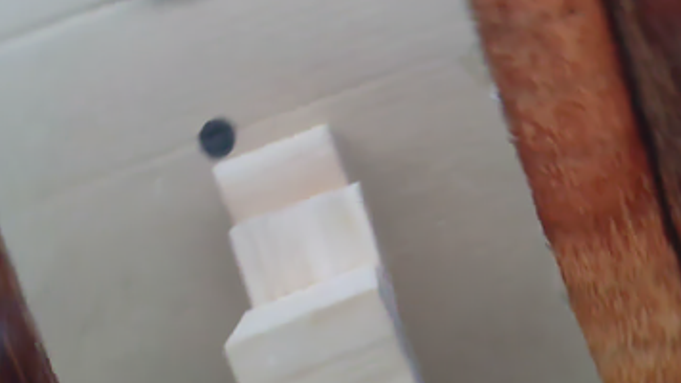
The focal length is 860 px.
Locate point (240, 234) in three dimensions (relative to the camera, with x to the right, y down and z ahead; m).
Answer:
(-0.043, 0.019, 0.372)

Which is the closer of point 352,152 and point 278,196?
point 278,196

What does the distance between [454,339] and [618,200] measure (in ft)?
0.406

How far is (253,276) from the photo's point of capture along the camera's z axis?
37.3 centimetres

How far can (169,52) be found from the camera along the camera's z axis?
486mm

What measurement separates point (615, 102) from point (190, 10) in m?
0.244

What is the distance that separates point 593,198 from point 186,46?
0.246m

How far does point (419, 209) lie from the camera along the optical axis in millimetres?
488

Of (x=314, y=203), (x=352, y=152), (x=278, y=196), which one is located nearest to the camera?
(x=314, y=203)

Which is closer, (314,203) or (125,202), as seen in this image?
(314,203)

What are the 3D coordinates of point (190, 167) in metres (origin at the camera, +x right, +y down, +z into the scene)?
(-0.084, -0.013, 0.490)

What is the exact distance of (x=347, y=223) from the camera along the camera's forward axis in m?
0.370

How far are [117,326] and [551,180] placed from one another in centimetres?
26.2

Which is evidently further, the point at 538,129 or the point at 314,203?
the point at 538,129

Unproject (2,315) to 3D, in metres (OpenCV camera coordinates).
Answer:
(-0.194, 0.071, 0.504)

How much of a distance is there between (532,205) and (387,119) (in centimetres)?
9.6

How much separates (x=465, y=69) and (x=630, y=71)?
94mm

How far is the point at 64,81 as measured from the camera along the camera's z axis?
19.29 inches

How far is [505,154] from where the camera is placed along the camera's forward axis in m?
0.487

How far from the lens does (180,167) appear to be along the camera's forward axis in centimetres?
49.0

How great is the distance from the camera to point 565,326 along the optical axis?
0.492 meters

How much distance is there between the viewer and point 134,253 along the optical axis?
1.624ft

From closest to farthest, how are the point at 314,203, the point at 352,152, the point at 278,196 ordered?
the point at 314,203 → the point at 278,196 → the point at 352,152
